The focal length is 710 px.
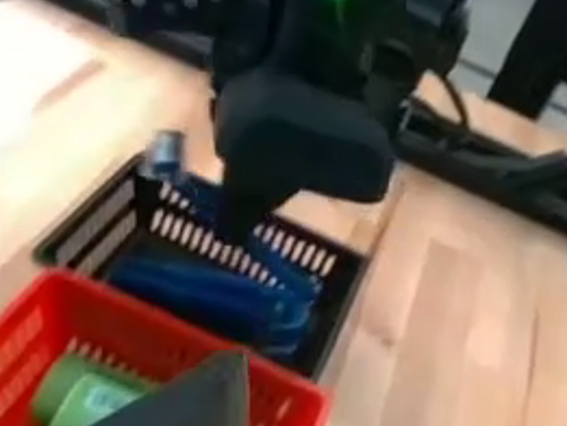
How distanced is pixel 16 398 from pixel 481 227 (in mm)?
382

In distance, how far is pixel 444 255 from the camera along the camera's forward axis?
0.54 metres

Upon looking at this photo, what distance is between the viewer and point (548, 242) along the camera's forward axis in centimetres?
59.0

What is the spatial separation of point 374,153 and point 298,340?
196 mm

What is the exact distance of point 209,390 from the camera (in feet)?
0.30

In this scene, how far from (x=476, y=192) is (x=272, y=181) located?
397mm

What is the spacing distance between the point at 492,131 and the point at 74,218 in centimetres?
45.3

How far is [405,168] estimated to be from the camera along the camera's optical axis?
2.000ft

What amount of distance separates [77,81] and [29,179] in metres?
0.12

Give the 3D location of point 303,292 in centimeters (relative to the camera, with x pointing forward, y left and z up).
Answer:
(42.9, -1.3, -4.9)

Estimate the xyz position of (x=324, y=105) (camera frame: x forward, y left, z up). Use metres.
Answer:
(0.253, -0.016, 0.038)

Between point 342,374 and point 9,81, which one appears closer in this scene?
point 342,374

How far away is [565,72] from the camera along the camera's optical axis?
2.545 feet

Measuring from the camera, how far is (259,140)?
244mm

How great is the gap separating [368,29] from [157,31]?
3.27 inches

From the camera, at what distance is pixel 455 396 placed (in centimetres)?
43.5

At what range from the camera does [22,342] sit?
342mm

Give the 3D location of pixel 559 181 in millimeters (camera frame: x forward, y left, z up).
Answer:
(584, -238, 28)

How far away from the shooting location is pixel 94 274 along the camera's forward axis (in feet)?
1.38
